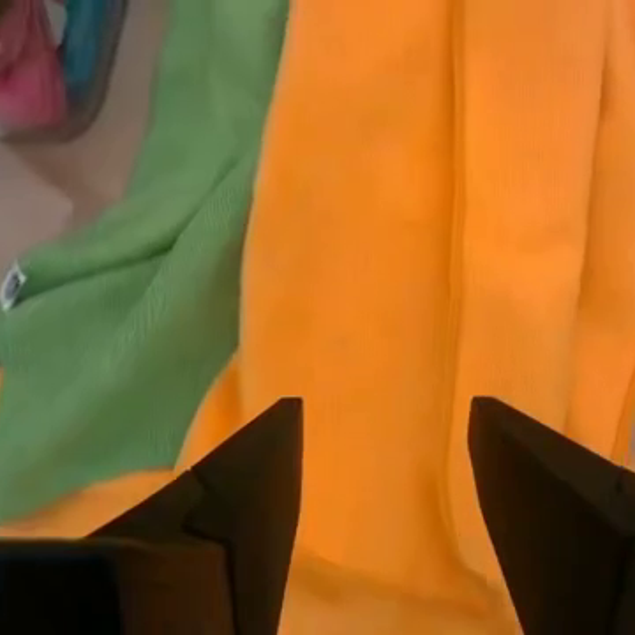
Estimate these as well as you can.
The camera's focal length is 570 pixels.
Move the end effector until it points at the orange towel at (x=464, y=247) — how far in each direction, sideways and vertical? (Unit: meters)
0.036 m right and 0.007 m up to line up with the orange towel at (x=464, y=247).
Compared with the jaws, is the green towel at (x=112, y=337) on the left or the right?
Going by the photo, left.
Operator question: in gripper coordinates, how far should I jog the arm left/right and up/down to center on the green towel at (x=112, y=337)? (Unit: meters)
In the gripper's frame, pointing the fingers straight at the green towel at (x=112, y=337) calls for a shift of 0.109 m left and 0.037 m down.
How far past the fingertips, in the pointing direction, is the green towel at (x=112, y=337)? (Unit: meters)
It's 0.132 m.
